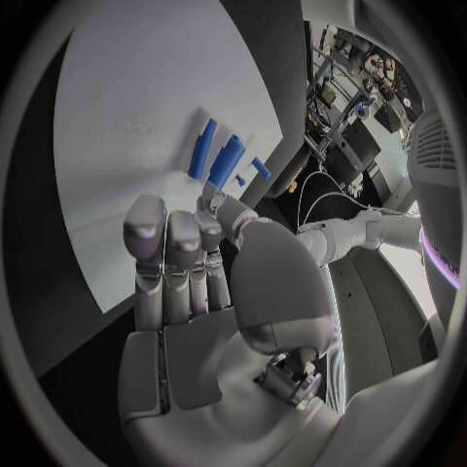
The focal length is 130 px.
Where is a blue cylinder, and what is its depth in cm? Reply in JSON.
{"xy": [229, 156], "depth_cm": 14.0}
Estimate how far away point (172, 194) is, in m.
0.15
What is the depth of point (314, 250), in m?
0.32
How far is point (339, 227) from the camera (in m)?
0.33
